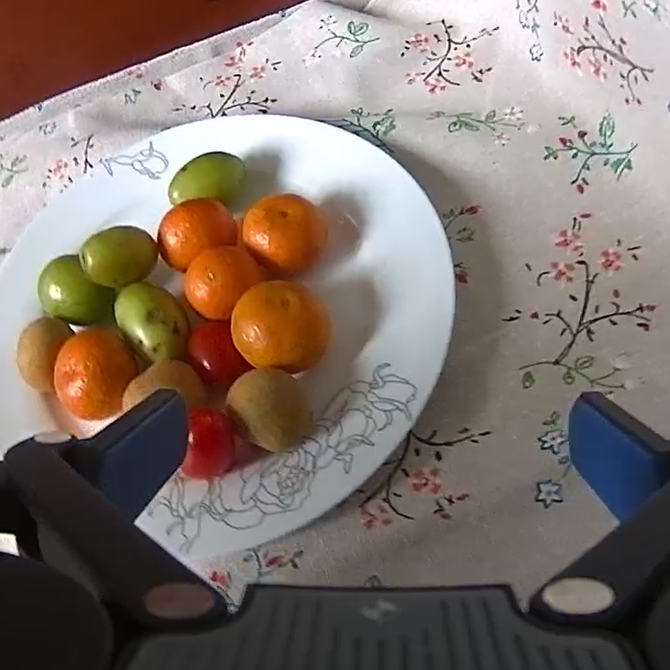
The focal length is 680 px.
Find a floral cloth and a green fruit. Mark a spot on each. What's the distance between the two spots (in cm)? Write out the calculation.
Floral cloth: pixel (667, 239), depth ~ 25.7 cm
Green fruit: pixel (120, 255), depth ~ 24.7 cm
Difference across the image ~ 21.5 cm
Depth difference = 25.7 - 24.7 = 1.0 cm
Total distance = sqrt(difference across the image**2 + depth difference**2) = sqrt(21.5**2 + 1.0**2) = 21.5 cm
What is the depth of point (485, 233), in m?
0.277
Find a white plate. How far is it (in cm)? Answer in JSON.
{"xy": [384, 275], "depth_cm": 26.0}
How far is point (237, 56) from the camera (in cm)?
37.3
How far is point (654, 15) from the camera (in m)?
0.221
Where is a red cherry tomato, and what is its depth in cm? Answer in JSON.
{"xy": [211, 432], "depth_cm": 20.6}
